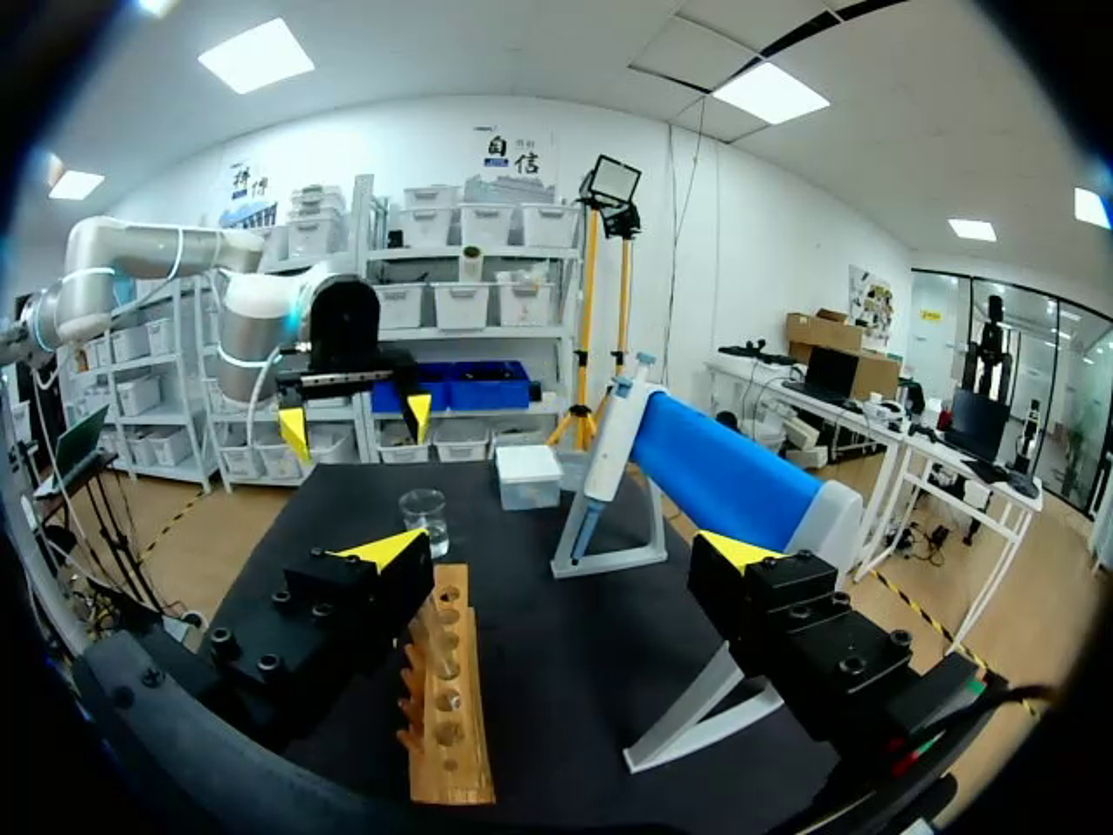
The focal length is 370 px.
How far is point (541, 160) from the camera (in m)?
2.069
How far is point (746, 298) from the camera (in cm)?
271.4
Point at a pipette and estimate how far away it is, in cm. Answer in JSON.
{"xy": [602, 458], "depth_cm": 33.8}
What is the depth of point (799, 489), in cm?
16.0
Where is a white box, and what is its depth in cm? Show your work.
Pixel: (527, 475)
Edges: (498, 479), (563, 476)
Apparent span = sqrt((563 - 498)^2 + (479 - 476)^2) = 65 px
True span ≈ 10.8 cm
Depth = focal length * true span / apparent span = 370 * 10.8 / 65 = 61.5 cm
